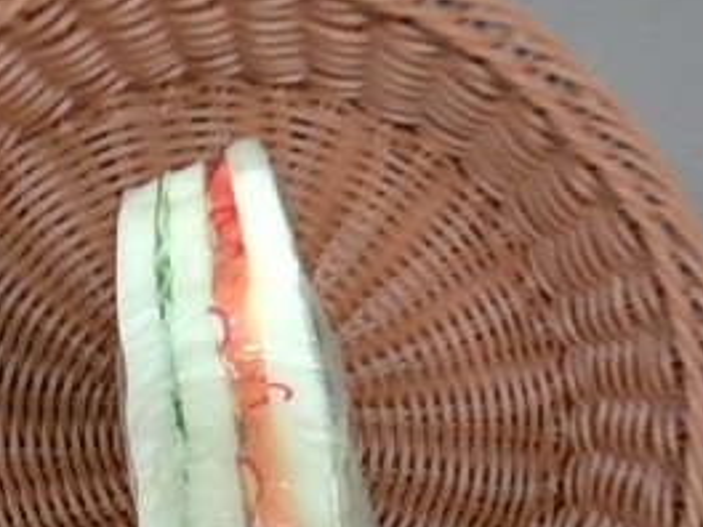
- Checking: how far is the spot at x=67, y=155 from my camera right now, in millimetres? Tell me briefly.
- Maybe 320 mm.
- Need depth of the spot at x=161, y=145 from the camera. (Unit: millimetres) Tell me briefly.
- Depth: 320 mm.
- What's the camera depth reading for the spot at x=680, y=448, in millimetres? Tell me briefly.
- Maybe 295 mm.
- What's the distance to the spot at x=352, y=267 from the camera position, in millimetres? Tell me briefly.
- About 322 mm.
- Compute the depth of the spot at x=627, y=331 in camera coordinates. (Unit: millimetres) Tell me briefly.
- Depth: 307 mm.
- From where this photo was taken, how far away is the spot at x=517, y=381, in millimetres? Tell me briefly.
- Roughly 330 mm from the viewpoint.
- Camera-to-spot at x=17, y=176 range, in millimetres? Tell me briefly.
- About 319 mm.
